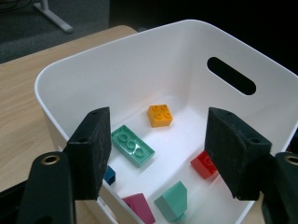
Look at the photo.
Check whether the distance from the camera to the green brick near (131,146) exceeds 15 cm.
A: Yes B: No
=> A
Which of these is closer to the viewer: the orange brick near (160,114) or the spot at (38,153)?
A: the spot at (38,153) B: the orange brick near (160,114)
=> A
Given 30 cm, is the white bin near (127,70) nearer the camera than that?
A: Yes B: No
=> A
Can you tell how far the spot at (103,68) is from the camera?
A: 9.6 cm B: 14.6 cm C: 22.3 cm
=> C
